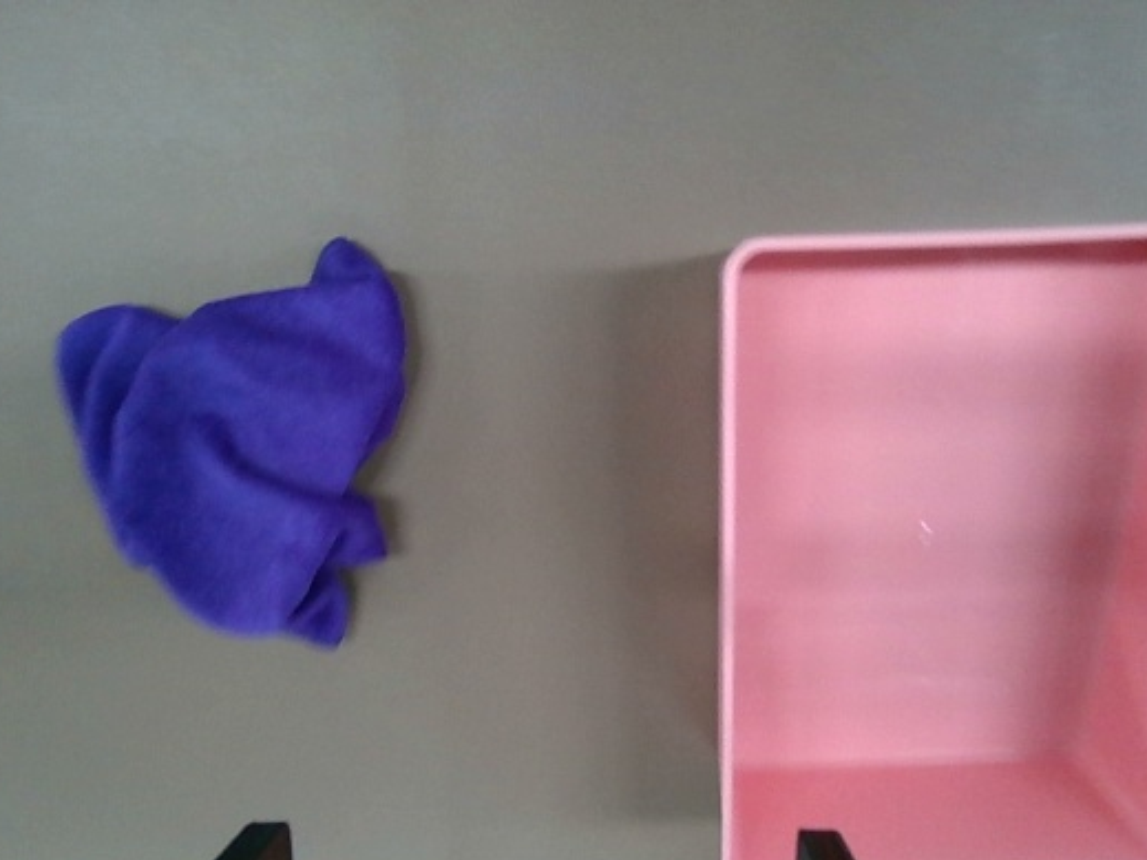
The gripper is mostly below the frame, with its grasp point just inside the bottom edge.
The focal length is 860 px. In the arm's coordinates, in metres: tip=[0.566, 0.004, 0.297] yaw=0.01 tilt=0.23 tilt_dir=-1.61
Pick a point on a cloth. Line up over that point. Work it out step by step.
Cloth: at (228, 425)
Where the gripper would land: (588, 453)
Error right in the image ≈ -0.178 m
Error up in the image ≈ 0.021 m
Image right, in the arm's axes = (cos(yaw), sin(yaw)) = (cos(0.01), sin(0.01)) = (1.000, 0.010)
Image up, in the arm's axes = (-sin(yaw), cos(yaw)) = (-0.010, 1.000)
Move = error right * image right + error up * image up = -0.178 * (1.000, 0.010) + 0.021 * (-0.010, 1.000) = (-0.178, 0.019) m
Target = tip + move = (0.566, 0.004) + (-0.178, 0.019) = (0.388, 0.023) m
Length of the move = sqrt((-0.178)^2 + 0.019^2) = 0.179 m
Lined up before the move (within 0.02 m)? 0.179 >= 0.02, so no
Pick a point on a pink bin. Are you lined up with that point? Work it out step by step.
Pink bin: at (1013, 452)
Where the gripper would land: (588, 453)
Error right in the image ≈ 0.222 m
Error up in the image ≈ 0.001 m
Image right, in the arm's axes = (cos(yaw), sin(yaw)) = (cos(0.01), sin(0.01)) = (1.000, 0.010)
Image up, in the arm's axes = (-sin(yaw), cos(yaw)) = (-0.010, 1.000)
Move = error right * image right + error up * image up = 0.222 * (1.000, 0.010) + 0.001 * (-0.010, 1.000) = (0.222, 0.003) m
Target = tip + move = (0.566, 0.004) + (0.222, 0.003) = (0.788, 0.007) m
Length of the move = sqrt(0.222^2 + 0.003^2) = 0.222 m
Lined up (within 0.02 m)? 0.222 >= 0.02, so no
